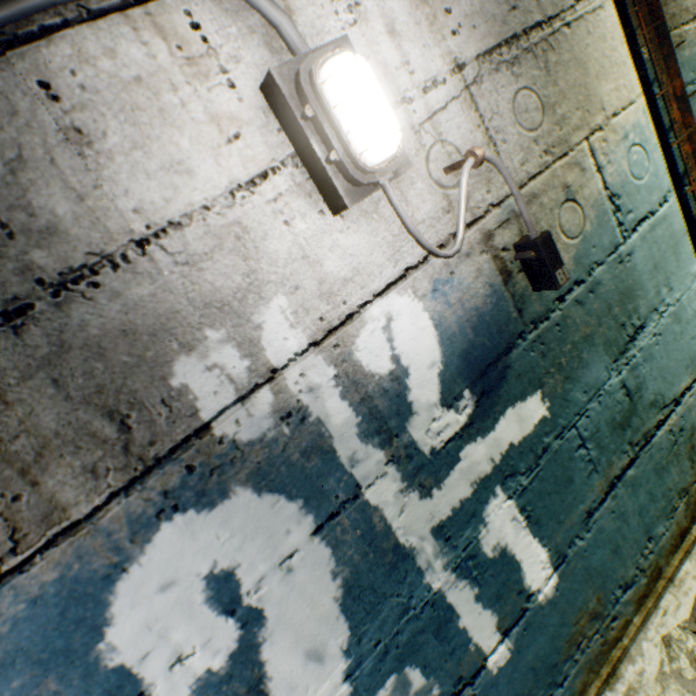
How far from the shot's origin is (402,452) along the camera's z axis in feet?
3.39

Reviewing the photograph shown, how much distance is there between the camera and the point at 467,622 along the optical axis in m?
1.16

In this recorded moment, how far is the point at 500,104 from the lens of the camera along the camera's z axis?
109cm

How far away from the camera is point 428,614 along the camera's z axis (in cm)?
110

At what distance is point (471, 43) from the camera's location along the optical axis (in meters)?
1.04

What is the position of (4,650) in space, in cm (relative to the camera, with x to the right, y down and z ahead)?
(-55, 48, 73)

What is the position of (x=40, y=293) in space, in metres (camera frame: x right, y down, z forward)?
(-0.49, -0.09, 0.71)

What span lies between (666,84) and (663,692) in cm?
299

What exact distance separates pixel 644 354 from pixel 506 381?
62 centimetres

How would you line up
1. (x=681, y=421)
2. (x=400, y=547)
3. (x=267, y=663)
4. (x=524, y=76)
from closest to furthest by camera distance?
(x=267, y=663)
(x=400, y=547)
(x=524, y=76)
(x=681, y=421)

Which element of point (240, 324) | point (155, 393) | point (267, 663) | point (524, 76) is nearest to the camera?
point (155, 393)

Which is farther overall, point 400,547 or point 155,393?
point 400,547

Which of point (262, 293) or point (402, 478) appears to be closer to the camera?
point (262, 293)

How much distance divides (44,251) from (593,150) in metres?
1.40

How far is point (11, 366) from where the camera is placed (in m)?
0.71

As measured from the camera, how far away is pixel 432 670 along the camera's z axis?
1.11 m

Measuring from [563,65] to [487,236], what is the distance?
567 mm

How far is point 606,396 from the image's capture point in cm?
135

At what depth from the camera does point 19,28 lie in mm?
660

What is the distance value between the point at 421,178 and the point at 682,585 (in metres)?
1.66

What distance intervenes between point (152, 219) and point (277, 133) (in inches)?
11.7

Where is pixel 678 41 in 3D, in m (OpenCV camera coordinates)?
(2.04, -1.89, 2.58)

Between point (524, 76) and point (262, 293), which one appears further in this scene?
point (524, 76)
